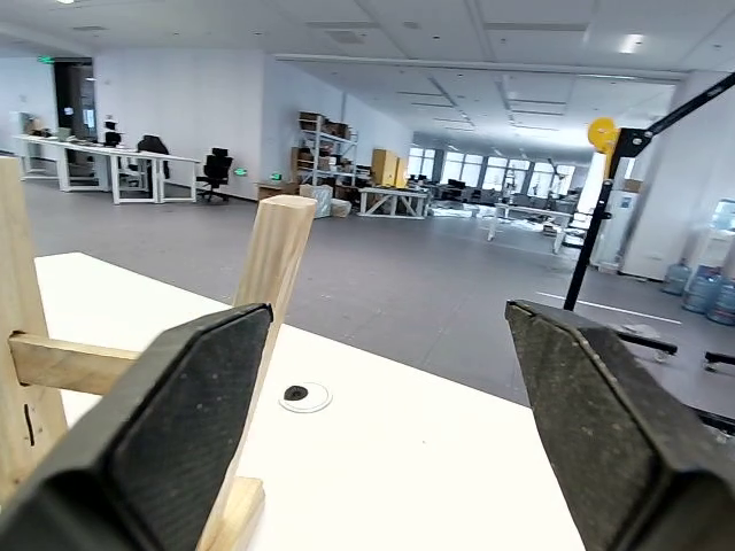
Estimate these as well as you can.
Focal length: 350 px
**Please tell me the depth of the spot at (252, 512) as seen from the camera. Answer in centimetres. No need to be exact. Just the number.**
25

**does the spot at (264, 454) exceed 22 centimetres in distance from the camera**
yep

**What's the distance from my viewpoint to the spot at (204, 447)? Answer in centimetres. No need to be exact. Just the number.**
7

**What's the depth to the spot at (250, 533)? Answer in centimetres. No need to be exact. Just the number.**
25

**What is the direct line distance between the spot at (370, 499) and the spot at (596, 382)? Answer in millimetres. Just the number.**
276

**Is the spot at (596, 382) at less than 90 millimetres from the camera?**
yep

